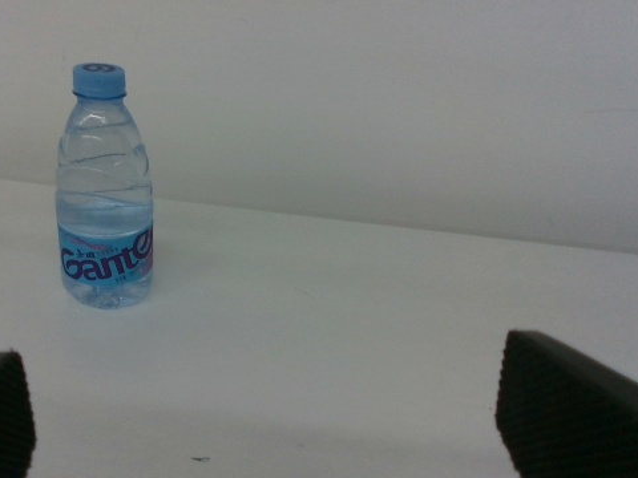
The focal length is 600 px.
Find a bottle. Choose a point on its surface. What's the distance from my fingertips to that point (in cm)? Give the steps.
Where the fingertips would meet: at (271, 404), depth ≈ 11.9 cm
Bottle: at (103, 159), depth ≈ 38.0 cm
Forward = object depth - fingertip depth = 38.0 - 11.9 = 26.1 cm
Right of the fingertips ≈ -9.0 cm
Down from the fingertips ≈ -8.4 cm
Straight-line distance = √(forward² + right² + down²) = √(26.1² + (-9.0)² + (-8.4)²) = 28.9 cm
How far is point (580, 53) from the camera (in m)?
0.55
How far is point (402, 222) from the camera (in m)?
0.65
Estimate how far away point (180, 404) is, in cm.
36.1
